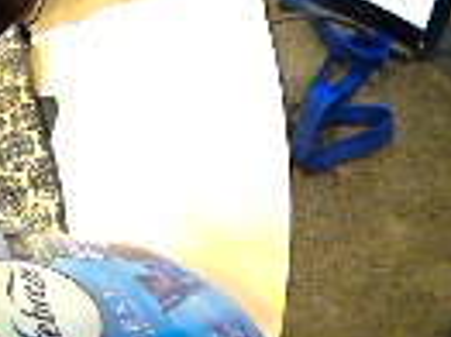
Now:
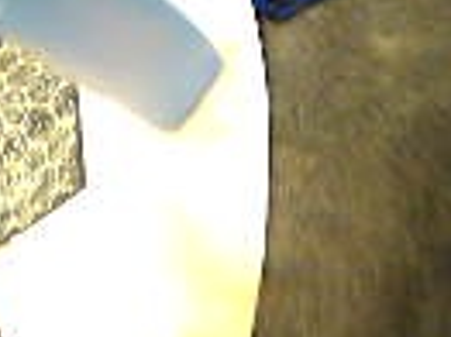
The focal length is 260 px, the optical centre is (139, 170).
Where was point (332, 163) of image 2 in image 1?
[329, 329]
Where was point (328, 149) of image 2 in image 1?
[329, 318]
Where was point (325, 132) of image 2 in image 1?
[330, 303]
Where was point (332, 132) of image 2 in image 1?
[335, 304]
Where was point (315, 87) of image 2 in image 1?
[325, 258]
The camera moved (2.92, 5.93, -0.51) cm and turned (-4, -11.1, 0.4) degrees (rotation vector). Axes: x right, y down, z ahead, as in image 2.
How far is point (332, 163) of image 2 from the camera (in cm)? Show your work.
Match in image 1: (329, 329)
Lens distortion: too large to triangulate
Estimated depth: about 7.0 cm
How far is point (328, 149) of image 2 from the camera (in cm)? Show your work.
Match in image 1: (329, 318)
Lens distortion: too large to triangulate
Estimated depth: about 7.2 cm
